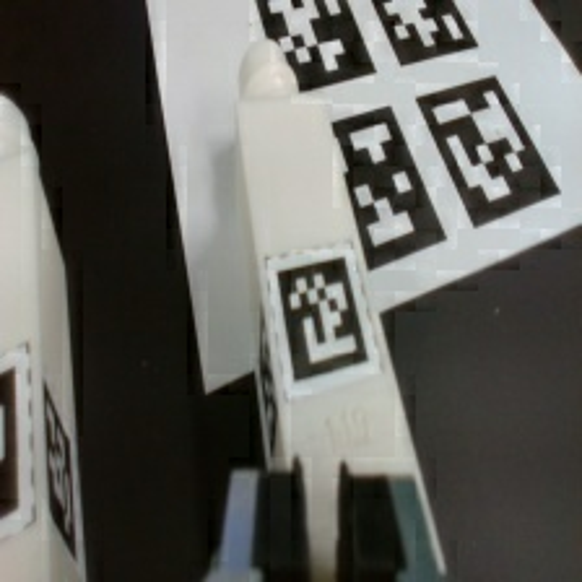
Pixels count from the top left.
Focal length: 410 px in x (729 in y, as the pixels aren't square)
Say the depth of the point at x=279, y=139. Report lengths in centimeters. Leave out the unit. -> 11.1
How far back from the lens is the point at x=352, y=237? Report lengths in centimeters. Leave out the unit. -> 9.5
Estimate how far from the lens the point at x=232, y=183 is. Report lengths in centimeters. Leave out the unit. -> 16.3
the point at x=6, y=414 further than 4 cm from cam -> yep
